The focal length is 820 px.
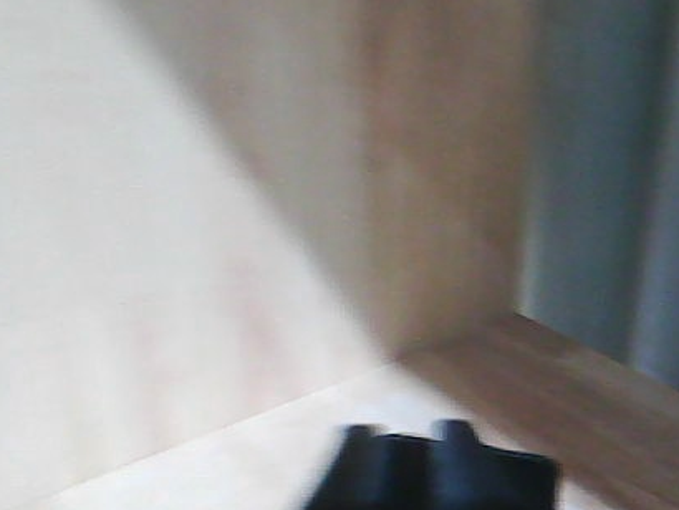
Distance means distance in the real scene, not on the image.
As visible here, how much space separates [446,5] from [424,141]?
59 millimetres

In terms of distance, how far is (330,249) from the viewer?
36.4 cm

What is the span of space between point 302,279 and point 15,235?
12.0 centimetres

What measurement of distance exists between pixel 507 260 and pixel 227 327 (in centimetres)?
17.4

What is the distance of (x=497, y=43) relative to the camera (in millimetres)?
381

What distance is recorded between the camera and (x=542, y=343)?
1.450ft

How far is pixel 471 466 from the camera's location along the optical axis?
98 millimetres

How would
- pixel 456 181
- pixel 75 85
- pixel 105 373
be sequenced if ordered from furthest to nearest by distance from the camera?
pixel 456 181
pixel 105 373
pixel 75 85

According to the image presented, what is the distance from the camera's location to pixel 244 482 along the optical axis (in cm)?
34.8

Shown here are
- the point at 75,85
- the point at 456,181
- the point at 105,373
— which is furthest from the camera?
the point at 456,181

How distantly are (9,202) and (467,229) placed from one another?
220mm

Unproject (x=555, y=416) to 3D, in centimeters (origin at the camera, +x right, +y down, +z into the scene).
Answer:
(10.2, 7.6, 38.0)

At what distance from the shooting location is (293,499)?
33.9 cm

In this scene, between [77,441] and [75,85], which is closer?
[75,85]

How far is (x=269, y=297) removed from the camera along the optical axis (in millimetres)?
353

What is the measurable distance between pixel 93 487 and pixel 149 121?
0.147m

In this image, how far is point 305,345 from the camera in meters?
0.375

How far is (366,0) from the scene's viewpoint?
0.331m

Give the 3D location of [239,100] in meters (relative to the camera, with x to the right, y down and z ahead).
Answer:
(-0.036, -0.057, 0.312)

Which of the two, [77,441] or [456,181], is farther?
[456,181]

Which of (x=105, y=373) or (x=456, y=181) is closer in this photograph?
(x=105, y=373)

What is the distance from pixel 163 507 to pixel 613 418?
0.673ft

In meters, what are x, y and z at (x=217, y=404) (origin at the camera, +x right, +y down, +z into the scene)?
(-0.052, 0.065, 0.358)
